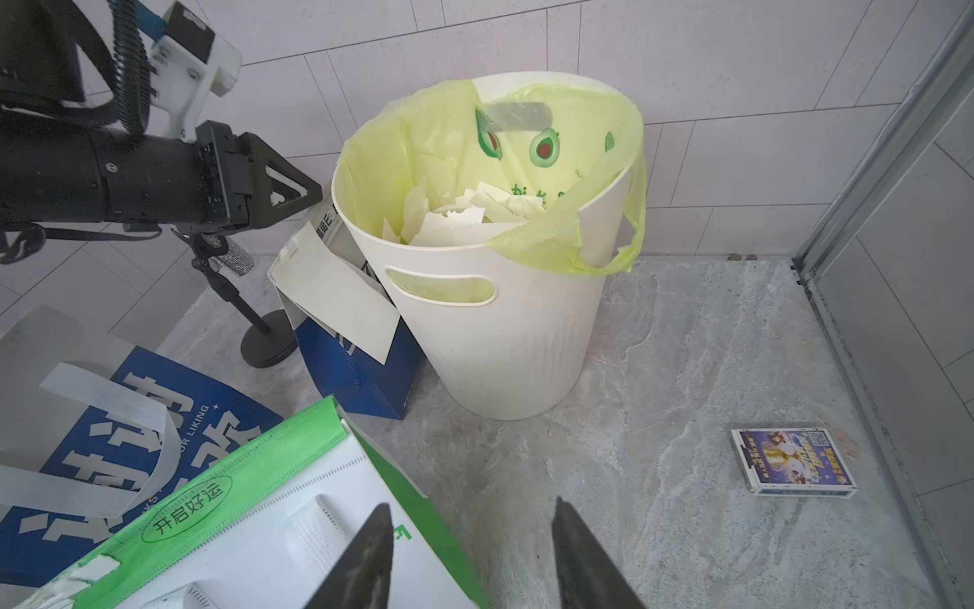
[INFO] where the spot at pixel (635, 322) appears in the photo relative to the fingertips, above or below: Above
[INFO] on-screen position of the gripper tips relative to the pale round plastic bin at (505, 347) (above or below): Below
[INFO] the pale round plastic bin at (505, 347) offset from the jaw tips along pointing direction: 21.4 cm
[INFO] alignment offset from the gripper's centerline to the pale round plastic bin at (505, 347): Right 2.9 cm, down 7.5 cm
